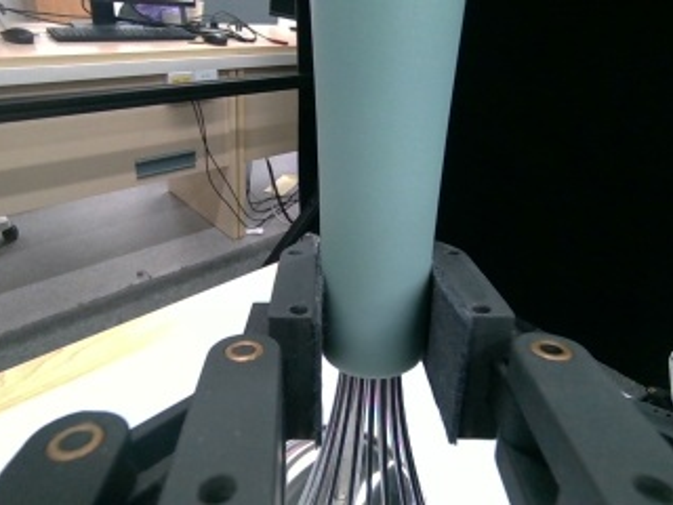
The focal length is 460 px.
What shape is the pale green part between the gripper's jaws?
A long cylinder with a rounded end

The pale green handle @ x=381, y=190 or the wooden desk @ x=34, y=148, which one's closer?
the pale green handle

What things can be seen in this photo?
A whisk held in a black gripper, a white tabletop, and a desk with a keyboard, mice and cables in the background.

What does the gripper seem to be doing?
It is holding a whisk by its handle with the wires pointing down toward the table.

